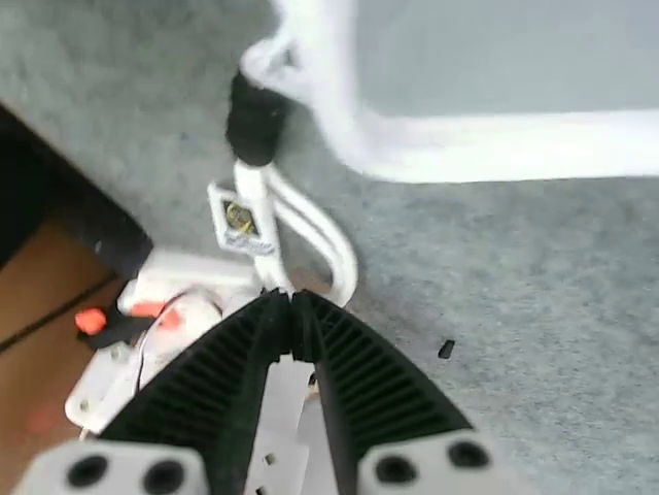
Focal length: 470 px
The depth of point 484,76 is 12.4 centimetres.
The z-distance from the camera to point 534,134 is 13.3 centimetres.
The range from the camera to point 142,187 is 18.5 centimetres.
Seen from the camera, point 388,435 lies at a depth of 8.5 centimetres.
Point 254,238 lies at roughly 18.6 centimetres from the camera.
